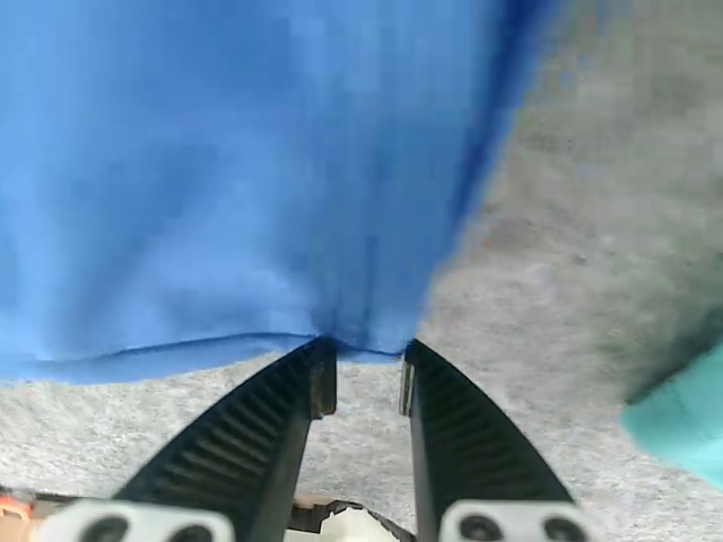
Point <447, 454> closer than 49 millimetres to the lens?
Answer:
no
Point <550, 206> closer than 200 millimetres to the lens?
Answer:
yes
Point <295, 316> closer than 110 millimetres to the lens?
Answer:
no
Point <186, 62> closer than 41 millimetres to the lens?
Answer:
no
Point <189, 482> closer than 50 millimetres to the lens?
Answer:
no
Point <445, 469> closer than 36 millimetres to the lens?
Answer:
no
